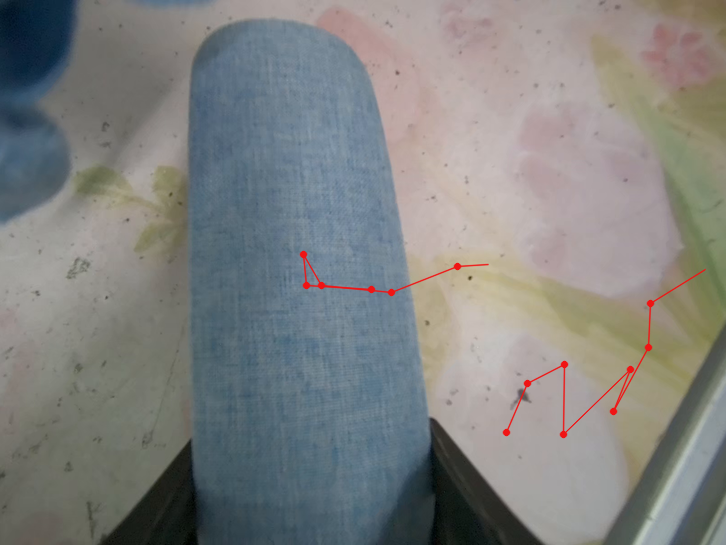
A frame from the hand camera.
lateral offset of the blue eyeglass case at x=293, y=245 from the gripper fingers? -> Left 0.7 cm.
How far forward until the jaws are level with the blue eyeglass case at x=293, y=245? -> 1.1 cm.
